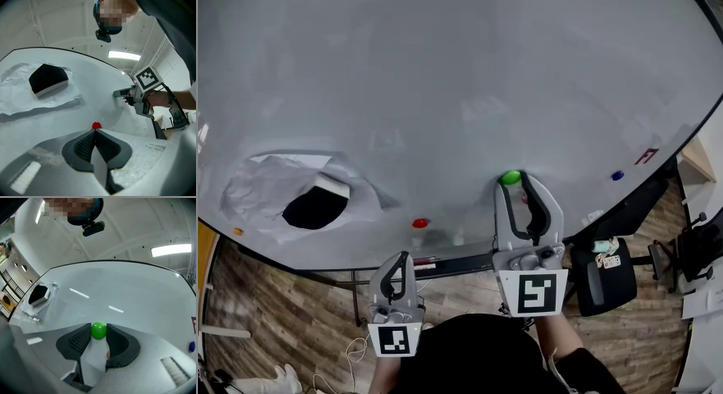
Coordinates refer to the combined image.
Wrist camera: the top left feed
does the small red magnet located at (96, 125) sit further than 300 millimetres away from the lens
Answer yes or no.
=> no
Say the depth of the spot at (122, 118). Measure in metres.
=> Maybe 0.234 metres.
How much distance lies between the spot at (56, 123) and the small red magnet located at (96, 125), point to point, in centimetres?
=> I get 10.6 centimetres.
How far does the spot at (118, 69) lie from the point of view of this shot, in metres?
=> It's about 0.579 metres away.
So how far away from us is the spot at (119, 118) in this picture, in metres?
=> I'd estimate 0.223 metres.
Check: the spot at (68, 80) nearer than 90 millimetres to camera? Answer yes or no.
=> no
